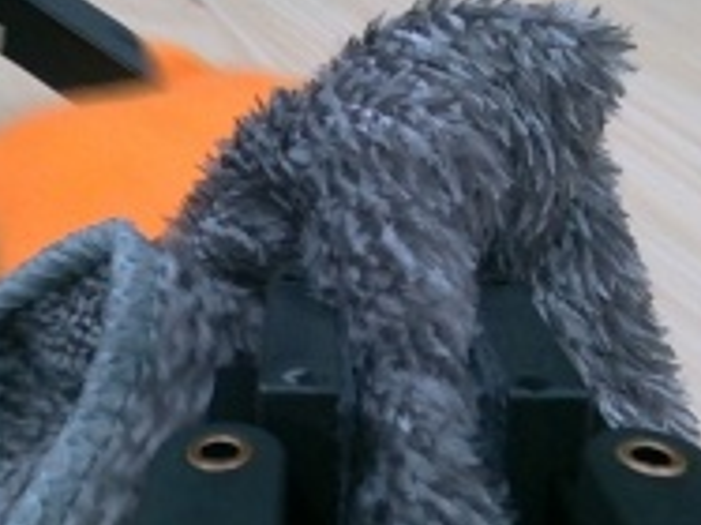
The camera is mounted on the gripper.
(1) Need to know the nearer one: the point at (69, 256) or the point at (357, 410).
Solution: The point at (357, 410).
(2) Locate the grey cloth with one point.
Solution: (447, 241)
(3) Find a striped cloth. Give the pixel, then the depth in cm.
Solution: Can't see any striped cloth.
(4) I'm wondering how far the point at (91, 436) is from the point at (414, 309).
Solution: 3.6 centimeters.
